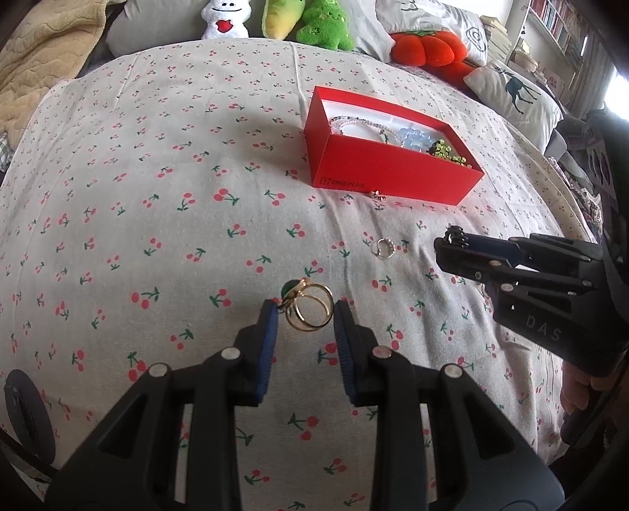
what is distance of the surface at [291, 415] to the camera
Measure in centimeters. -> 10.2cm
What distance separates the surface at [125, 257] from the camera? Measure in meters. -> 0.128m
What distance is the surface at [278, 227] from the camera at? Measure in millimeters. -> 164mm
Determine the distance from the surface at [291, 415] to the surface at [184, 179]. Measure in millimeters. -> 179mm
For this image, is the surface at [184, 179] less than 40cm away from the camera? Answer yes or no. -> yes
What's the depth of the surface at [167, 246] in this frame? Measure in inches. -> 5.5in
